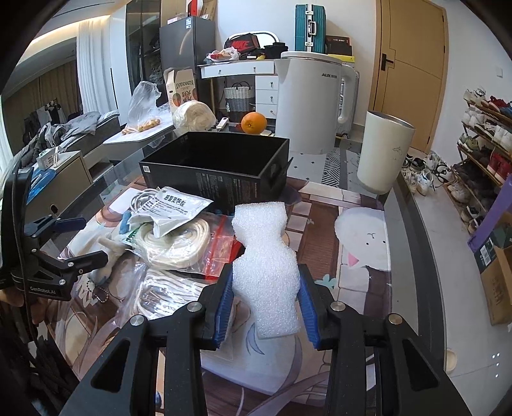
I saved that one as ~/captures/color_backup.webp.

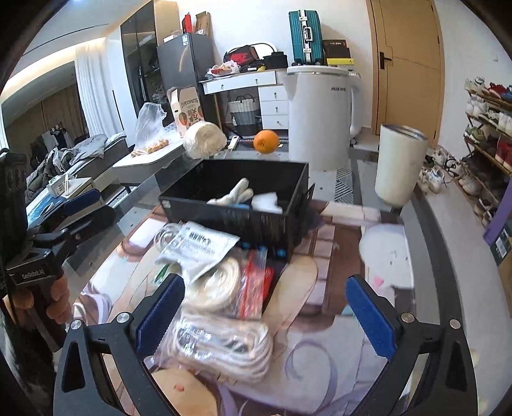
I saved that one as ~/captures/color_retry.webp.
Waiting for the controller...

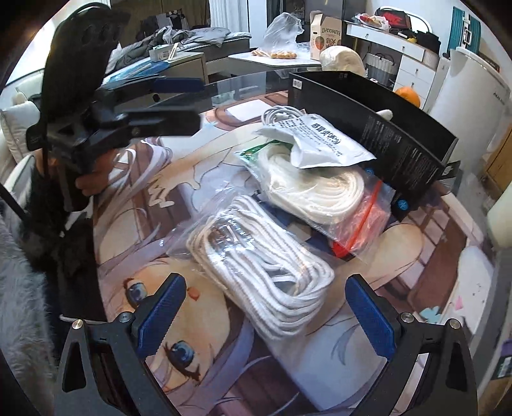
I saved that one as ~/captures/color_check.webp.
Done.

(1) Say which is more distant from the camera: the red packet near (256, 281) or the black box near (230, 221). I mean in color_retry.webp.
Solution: black box
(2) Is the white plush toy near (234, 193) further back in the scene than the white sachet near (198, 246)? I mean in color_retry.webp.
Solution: Yep.
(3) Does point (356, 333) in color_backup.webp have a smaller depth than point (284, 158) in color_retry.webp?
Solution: Yep.
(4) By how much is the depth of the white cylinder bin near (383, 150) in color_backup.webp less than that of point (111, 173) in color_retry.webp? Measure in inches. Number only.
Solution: 45.5
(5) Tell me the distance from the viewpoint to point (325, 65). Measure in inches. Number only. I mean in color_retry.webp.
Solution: 52.5
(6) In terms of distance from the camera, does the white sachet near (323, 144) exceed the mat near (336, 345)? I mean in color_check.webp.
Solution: Yep.
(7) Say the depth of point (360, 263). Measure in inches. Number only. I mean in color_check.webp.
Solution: 5.3
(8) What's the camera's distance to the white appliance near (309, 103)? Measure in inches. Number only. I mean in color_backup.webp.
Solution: 12.9
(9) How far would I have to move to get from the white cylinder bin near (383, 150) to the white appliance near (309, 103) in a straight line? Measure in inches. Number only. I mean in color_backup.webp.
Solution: 7.0
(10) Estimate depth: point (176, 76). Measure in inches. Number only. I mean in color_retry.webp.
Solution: 65.1
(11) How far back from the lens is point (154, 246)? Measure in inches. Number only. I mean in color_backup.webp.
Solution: 6.3
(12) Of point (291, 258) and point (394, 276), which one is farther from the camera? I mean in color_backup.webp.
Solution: point (394, 276)
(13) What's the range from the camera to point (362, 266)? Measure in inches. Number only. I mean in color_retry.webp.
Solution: 8.2
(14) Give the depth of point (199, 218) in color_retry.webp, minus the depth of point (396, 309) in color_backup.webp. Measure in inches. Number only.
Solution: 3.1
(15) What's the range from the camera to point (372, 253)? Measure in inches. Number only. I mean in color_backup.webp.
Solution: 8.0
